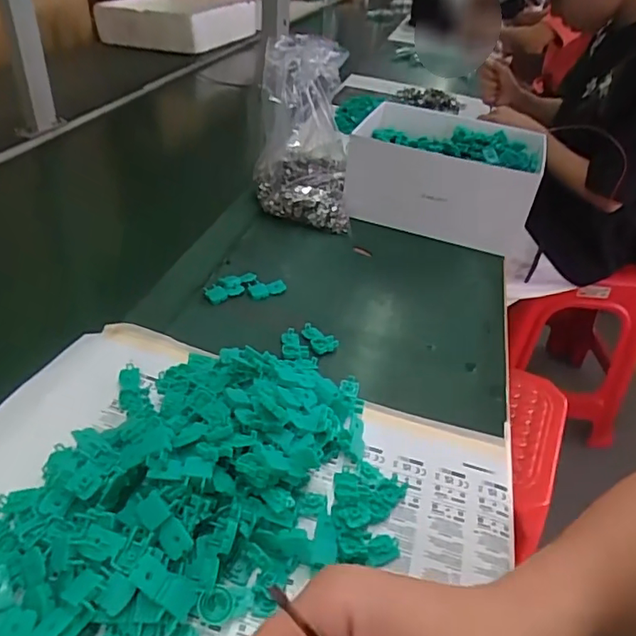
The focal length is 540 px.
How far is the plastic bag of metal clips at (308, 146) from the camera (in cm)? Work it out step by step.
Opposite edges: (300, 34), (301, 223)
True size: about 25.2 cm
Apparent size = sqrt((301 - 300)^2 + (223 - 34)^2) = 189 px
Distance = focal length * true size / apparent size = 540 * 25.2 / 189 = 72.0 cm
